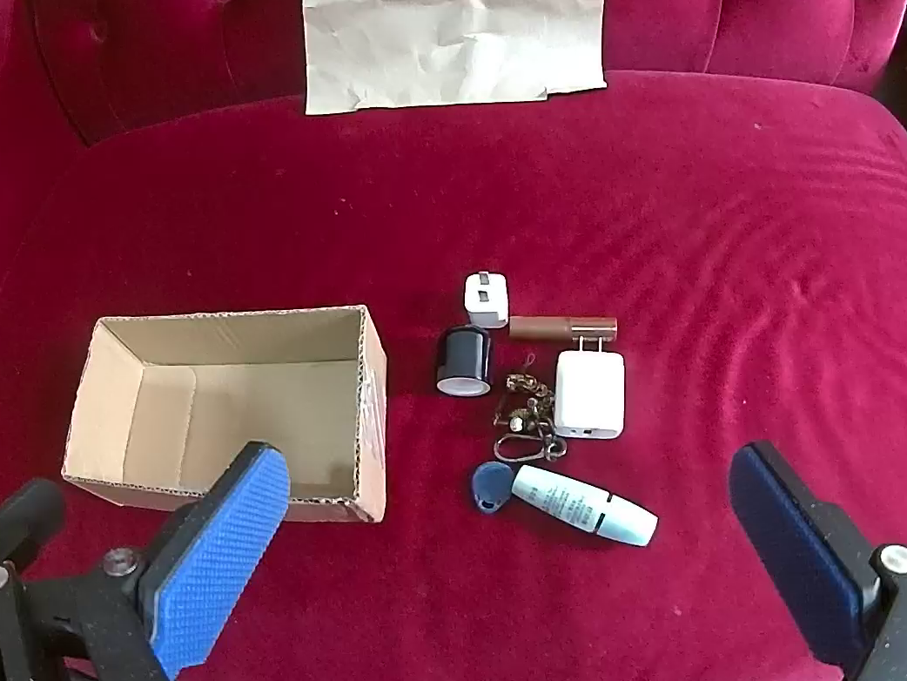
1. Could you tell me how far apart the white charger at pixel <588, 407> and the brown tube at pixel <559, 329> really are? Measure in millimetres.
62 millimeters
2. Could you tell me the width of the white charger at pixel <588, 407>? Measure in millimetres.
42 millimeters
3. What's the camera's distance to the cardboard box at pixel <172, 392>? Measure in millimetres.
331 millimeters
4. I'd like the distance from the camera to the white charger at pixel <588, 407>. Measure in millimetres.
313 millimeters
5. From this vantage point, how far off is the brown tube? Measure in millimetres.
353 millimeters
